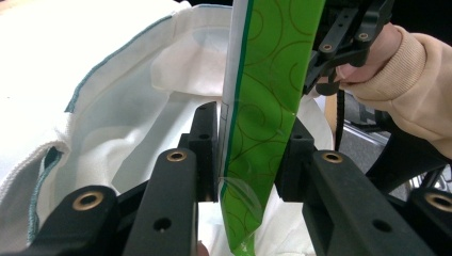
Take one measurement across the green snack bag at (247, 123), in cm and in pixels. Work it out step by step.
Real size ≈ 2.5 cm
Endpoints: (221, 120), (292, 128)
Apparent size = √((292 - 221)² + (128 - 120)²) = 71 px
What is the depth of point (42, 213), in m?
0.104
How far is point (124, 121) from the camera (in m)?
0.208
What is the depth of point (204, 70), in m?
0.308
